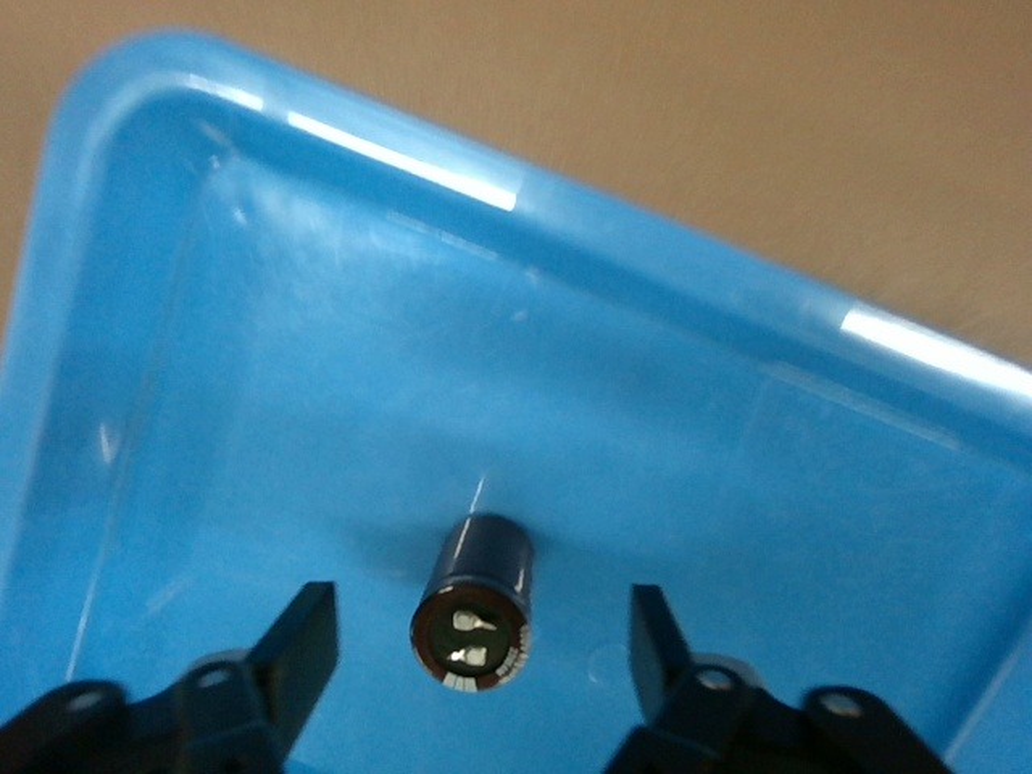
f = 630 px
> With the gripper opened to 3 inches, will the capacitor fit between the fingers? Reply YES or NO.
YES
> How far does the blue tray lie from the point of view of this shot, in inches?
7.4 inches
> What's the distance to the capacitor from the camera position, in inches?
6.0 inches
